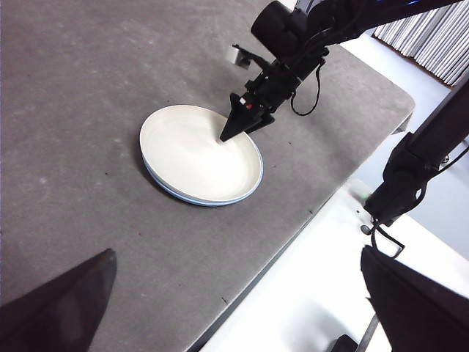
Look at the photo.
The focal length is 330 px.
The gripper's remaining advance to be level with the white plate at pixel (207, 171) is 404 millimetres.
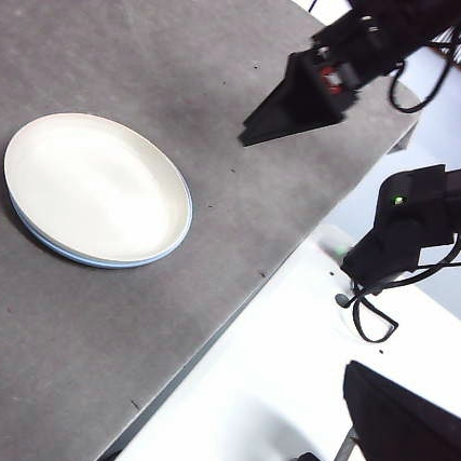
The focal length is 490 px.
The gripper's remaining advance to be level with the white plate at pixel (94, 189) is 434 millimetres.
